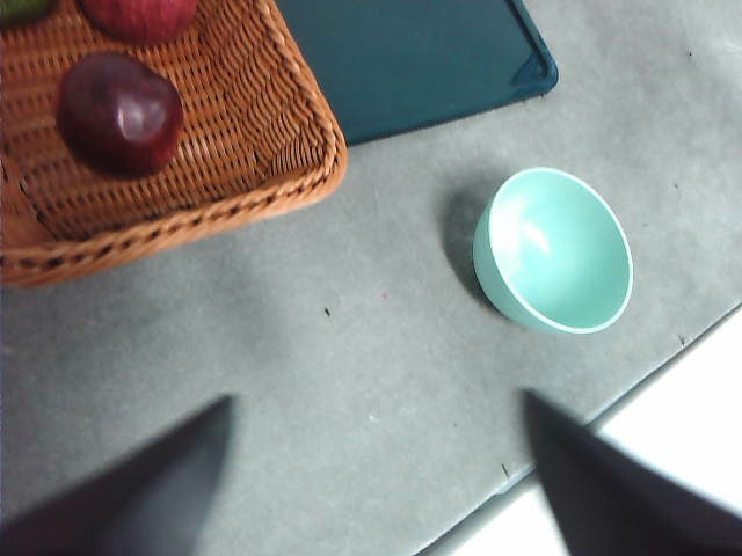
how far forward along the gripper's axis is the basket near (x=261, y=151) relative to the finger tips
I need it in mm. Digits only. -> 242
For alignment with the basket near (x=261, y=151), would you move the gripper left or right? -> left
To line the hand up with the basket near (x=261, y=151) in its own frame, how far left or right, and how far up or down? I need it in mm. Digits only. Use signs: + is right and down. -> -77, -29
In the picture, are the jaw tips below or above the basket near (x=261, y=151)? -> below
